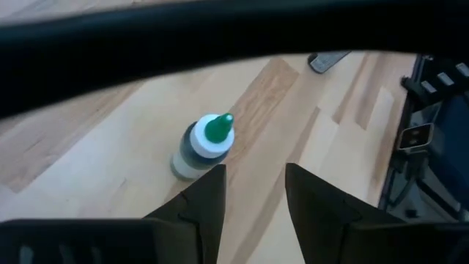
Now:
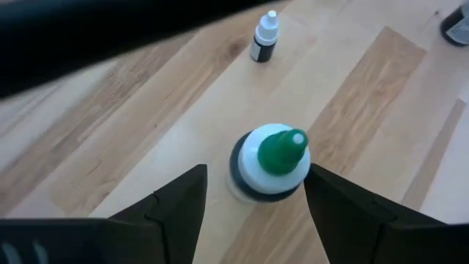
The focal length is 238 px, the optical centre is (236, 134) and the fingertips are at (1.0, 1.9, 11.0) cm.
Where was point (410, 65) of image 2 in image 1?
[289, 81]
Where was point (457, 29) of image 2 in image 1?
[315, 62]
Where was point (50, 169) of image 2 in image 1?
out of view
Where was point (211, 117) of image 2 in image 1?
[146, 108]
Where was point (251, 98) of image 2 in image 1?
[179, 95]
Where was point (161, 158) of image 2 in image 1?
[103, 137]
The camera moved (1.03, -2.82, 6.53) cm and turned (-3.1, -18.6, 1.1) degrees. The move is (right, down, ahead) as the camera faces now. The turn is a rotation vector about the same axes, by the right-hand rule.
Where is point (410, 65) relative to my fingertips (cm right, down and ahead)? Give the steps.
Match in image 1: (289, 81)
Lens distortion: small
With the camera's turn undone = (289, 81) rotated by (3.1, 18.6, -1.1) degrees = (380, 57)
Parallax in x = 380 - 410 = -30 px
Pixels from centre = 380 - 236 = 144 px
Depth = (focal length * move right - pixels from centre * move ahead) / parallax = (238 * 1.03 - 144 * 6.53) / (-30) = (245.14 - 940.32) / (-30) = -695.18 / (-30) = 23.2 cm
Right of the camera: about 17.2 cm
Down from the camera: about -6.8 cm
From the fingertips = (right, down, depth) - fingertips = (17.2, -6.8, 23.2) - (1.0, 1.9, 11.0) = (16.2, -8.7, 12.2) cm
Is that point where the fingertips would close? no
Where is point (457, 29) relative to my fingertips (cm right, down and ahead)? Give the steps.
Match in image 1: (315, 62)
Lens distortion: small
With the camera's turn undone = (315, 62) rotated by (3.1, 18.6, -1.1) degrees = (416, 30)
Parallax in x = 416 - 457 = -41 px
Pixels from centre = 416 - 236 = 180 px
Depth = (focal length * move right - pixels from centre * move ahead) / parallax = (238 * 1.03 - 180 * 6.53) / (-41) = (245.14 - 1175.4) / (-41) = -930.26 / (-41) = 22.7 cm
Right of the camera: about 21.3 cm
Down from the camera: about -10.1 cm
From the fingertips = (right, down, depth) - fingertips = (21.3, -10.1, 22.7) - (1.0, 1.9, 11.0) = (20.3, -12.0, 11.7) cm
Is that point where the fingertips would close? no
